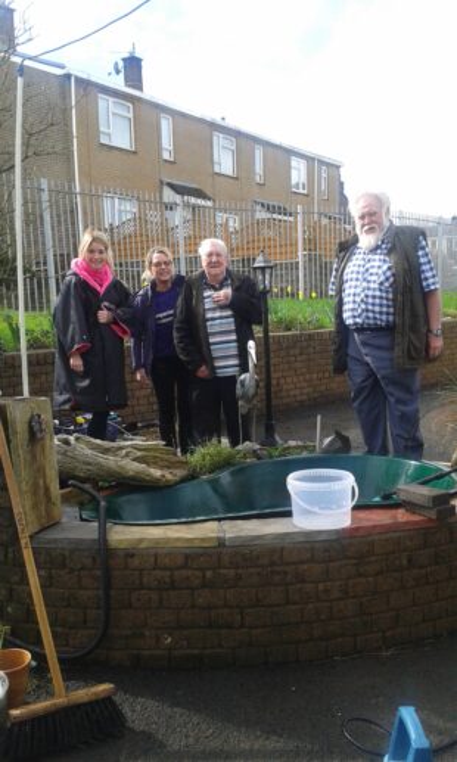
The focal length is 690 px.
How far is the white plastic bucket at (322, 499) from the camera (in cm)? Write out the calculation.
Edges: (288, 493), (358, 493)
Actual span ~ 29.1 cm
Span in the image = 358 - 288 = 70 px
Distance = focal length * actual span / span in the image = 690 * 29.1 / 70 = 286.8 cm
